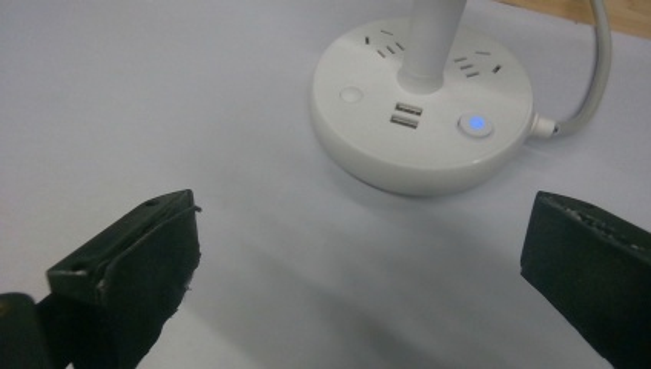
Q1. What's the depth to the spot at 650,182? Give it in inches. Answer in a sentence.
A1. The estimated depth of the spot at 650,182 from the camera is 6.9 in.

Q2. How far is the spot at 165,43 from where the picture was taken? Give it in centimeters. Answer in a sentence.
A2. Seen from the camera, the spot at 165,43 lies at a depth of 24.9 cm.

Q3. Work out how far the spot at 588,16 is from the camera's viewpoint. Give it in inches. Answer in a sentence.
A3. The spot at 588,16 has a depth from the camera of 10.7 in.

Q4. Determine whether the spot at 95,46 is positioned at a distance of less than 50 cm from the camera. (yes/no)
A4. Yes.

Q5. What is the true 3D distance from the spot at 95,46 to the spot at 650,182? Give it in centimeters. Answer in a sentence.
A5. In the real scene, the spot at 95,46 and the spot at 650,182 are separated by 36.7 cm, point to point.

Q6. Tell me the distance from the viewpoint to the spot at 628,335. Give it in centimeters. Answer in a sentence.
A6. The spot at 628,335 is at a depth of 6.3 cm.

